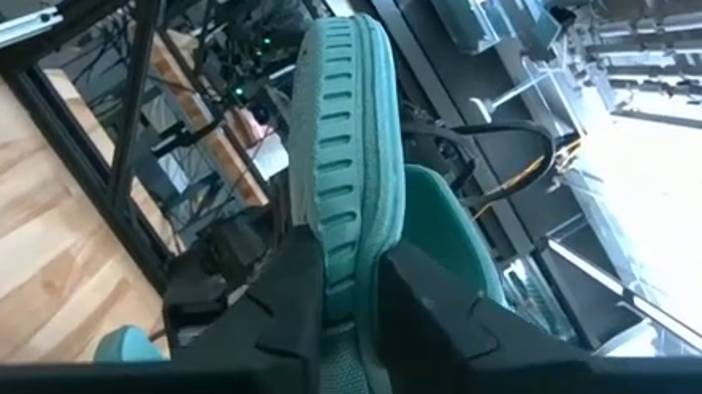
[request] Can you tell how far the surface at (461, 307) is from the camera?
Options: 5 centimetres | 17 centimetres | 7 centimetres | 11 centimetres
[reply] 7 centimetres
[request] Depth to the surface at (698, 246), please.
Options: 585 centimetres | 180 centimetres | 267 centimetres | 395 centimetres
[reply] 395 centimetres
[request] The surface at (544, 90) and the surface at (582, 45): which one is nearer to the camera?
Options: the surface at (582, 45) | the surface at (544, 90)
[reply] the surface at (582, 45)
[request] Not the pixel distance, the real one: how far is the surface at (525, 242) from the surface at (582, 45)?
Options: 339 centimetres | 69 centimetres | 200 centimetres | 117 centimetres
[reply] 200 centimetres
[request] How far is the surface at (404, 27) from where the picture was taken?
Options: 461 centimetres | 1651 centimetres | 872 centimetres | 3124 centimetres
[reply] 461 centimetres
